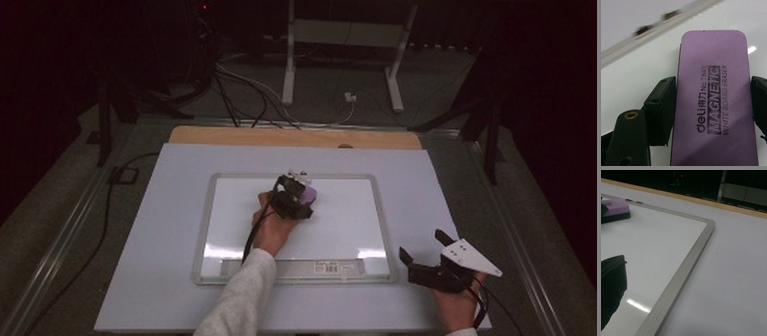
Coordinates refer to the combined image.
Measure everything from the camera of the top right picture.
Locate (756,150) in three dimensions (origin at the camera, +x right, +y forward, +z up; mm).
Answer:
(37, 73, -35)

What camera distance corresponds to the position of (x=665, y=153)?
0.116 meters

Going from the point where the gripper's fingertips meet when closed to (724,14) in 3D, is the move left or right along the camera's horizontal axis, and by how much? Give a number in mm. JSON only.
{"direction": "right", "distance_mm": 22}

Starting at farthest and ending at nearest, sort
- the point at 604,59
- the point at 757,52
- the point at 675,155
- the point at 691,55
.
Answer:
the point at 604,59
the point at 757,52
the point at 691,55
the point at 675,155

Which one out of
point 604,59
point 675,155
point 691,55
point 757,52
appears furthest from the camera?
point 604,59

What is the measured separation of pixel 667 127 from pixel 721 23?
0.123 meters

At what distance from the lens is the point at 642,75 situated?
0.476ft

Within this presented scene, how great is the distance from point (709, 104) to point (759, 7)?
132 mm

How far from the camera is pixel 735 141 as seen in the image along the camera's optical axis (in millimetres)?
76

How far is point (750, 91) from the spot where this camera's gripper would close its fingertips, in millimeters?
32

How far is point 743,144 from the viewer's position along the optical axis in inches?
2.96

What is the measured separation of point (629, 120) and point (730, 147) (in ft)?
0.168

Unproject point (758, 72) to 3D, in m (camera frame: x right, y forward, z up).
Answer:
(0.066, 0.127, 0.009)

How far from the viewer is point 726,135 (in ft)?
0.255

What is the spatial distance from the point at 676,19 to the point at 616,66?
0.256 feet

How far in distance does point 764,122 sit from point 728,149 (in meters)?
0.023

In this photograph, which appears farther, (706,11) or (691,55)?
(706,11)

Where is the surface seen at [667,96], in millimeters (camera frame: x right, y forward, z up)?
(-8, 77, -7)

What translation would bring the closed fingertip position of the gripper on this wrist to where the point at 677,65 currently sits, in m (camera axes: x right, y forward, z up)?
(-0.027, 0.031, 0.024)

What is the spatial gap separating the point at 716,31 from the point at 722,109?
56 millimetres

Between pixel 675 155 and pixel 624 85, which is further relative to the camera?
pixel 624 85

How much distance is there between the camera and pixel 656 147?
0.116m

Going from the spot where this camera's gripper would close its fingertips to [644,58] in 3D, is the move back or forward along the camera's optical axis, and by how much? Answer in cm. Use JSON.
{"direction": "forward", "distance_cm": 4.0}

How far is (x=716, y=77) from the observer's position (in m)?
0.092

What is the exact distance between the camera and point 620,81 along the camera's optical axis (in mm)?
147

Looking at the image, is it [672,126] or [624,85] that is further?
[624,85]

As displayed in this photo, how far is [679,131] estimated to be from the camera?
8.3 centimetres
